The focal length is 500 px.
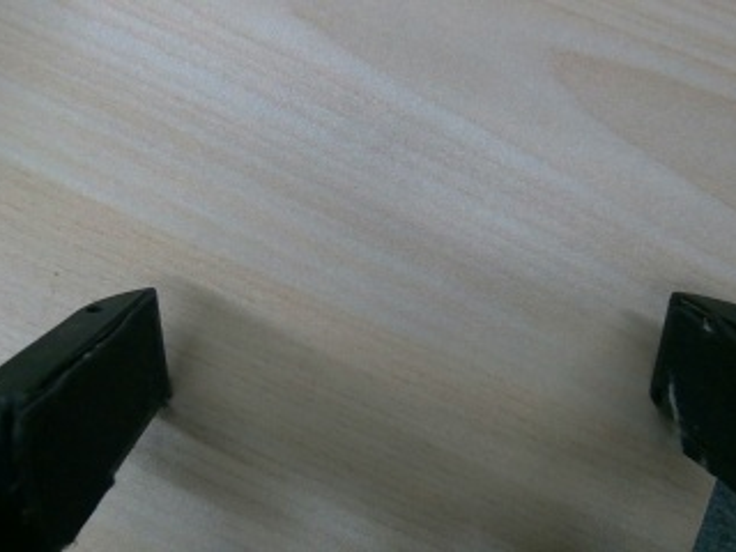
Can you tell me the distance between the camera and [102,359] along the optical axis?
0.067 meters

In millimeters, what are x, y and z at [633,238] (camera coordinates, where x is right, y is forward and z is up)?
(53, 100, 8)

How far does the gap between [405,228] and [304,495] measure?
0.055 metres

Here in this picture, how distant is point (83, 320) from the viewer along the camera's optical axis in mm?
72

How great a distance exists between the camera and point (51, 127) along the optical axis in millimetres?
102

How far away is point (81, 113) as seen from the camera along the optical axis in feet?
0.337

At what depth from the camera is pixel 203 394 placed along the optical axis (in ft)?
0.315

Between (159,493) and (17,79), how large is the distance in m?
0.090

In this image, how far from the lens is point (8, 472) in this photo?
53 millimetres

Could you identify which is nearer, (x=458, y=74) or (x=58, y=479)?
(x=58, y=479)

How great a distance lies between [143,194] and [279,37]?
0.043 meters

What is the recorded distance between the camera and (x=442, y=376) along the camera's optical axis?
97 millimetres

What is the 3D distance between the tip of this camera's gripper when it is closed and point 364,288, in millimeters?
17

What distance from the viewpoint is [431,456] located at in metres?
0.095

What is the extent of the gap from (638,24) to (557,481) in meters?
0.095

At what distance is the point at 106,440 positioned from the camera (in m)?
0.069

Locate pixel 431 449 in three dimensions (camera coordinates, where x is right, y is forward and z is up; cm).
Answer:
(1.2, 9.5, -3.3)

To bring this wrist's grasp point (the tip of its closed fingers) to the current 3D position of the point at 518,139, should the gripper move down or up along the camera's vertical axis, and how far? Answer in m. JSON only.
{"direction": "up", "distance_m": 0.034}

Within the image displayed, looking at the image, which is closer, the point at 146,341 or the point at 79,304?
the point at 146,341

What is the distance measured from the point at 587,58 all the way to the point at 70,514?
12.0 cm

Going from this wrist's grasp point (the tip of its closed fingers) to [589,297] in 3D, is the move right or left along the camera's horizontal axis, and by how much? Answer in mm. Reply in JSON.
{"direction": "right", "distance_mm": 36}

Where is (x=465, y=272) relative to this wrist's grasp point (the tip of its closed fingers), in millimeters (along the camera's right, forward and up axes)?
(12, -13, 7)

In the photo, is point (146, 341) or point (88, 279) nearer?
point (146, 341)

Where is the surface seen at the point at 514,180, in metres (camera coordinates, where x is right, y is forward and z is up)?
(0.030, 0.101, 0.019)
